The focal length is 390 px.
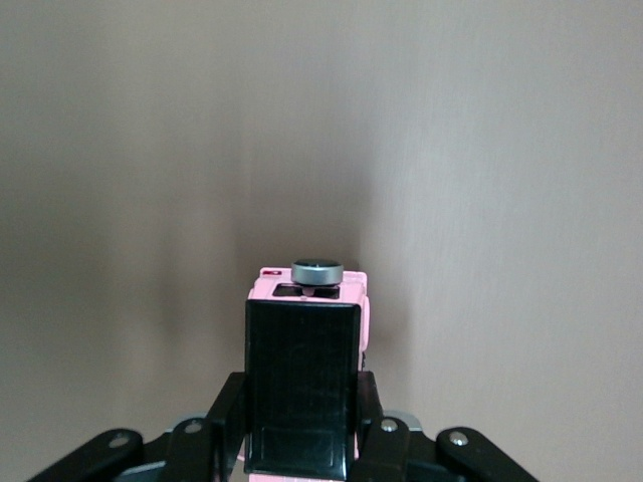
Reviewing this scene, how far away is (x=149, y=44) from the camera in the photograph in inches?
7.14

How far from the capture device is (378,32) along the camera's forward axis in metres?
0.174

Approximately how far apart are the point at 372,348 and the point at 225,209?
0.319ft

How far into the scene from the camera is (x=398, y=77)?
17.5 cm

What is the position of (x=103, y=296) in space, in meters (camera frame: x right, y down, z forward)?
(-0.111, 0.026, 0.194)

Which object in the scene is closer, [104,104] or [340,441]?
[340,441]

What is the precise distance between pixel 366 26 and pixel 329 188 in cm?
7.4

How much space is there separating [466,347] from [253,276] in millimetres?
107

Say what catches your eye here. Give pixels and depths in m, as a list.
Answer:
- pink jeep toy (306, 373): 0.138 m

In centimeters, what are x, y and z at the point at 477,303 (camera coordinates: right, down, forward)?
(7.2, 2.7, 18.2)

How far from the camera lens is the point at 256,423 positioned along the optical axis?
0.142m

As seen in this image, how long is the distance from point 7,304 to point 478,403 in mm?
242

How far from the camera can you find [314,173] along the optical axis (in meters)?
0.182

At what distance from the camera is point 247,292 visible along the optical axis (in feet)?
0.620

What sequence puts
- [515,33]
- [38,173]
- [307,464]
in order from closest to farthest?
1. [307,464]
2. [515,33]
3. [38,173]

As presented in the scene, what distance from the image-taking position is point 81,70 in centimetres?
18.5

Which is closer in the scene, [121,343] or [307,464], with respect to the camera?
[307,464]

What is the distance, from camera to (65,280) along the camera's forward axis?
19.5 cm
